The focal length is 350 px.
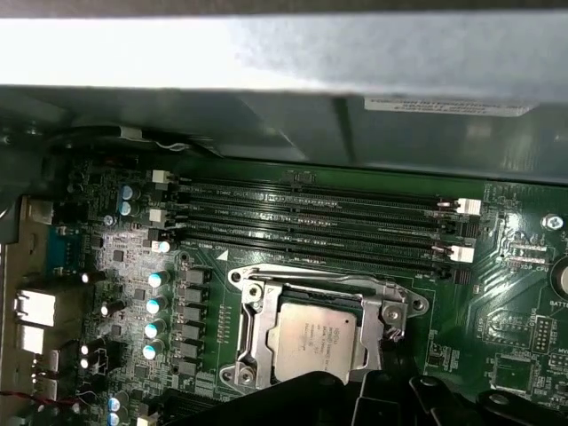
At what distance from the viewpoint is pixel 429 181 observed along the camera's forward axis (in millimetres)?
166

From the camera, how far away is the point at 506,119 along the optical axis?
0.07m

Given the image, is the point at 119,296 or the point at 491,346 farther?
the point at 119,296

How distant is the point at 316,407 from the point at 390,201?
108 millimetres

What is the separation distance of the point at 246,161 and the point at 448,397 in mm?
139

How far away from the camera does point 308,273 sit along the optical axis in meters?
0.18

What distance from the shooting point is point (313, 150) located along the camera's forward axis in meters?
0.14

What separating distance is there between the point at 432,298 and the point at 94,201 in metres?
0.20

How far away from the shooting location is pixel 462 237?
0.15 m

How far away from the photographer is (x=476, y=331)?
0.17 meters

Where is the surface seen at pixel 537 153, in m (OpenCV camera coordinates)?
(0.075, -0.019, 0.103)

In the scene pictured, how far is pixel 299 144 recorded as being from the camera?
4.98 inches

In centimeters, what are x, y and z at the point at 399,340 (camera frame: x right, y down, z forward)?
(5.7, 5.8, 16.9)

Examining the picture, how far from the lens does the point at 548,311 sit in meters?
0.16

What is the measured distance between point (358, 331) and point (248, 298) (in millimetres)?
58

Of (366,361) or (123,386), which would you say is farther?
(123,386)

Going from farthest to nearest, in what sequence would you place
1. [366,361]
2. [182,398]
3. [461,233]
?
[182,398], [366,361], [461,233]

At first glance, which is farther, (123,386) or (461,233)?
(123,386)

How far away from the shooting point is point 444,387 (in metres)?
0.10

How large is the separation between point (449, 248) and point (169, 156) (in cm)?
15.2

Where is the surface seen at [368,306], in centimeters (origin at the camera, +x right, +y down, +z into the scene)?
(4.2, 4.2, 16.9)

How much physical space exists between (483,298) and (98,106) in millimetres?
181

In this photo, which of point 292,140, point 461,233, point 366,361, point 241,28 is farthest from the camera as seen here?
point 366,361
